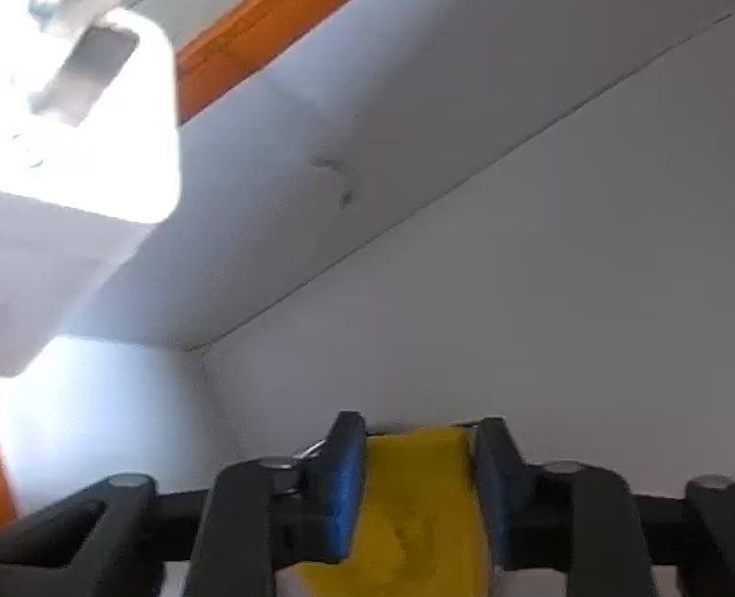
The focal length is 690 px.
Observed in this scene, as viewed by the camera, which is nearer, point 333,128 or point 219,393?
point 333,128

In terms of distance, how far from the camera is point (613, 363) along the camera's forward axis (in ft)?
0.569

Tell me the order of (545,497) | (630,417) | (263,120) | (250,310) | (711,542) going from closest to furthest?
(711,542), (545,497), (263,120), (630,417), (250,310)

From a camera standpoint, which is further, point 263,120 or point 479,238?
point 479,238

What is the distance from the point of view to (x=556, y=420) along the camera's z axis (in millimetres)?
177

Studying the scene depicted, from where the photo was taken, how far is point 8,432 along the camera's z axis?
0.143m

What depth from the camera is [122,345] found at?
19.2 cm

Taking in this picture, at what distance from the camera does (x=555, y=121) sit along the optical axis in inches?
7.34

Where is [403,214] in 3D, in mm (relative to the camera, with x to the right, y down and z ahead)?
(10, -24, 198)

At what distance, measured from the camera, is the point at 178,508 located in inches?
3.45

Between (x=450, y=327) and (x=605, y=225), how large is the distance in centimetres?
5.1

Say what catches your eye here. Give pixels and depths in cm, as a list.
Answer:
- white box floor [713, 296]: 16.5 cm

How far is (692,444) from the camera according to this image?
0.530ft

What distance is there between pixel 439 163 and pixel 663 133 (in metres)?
0.064

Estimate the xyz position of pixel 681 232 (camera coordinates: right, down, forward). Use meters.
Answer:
(0.084, -0.017, 0.170)

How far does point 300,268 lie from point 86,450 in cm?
8.0

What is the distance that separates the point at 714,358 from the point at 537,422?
5.1cm

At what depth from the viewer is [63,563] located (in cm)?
7.7
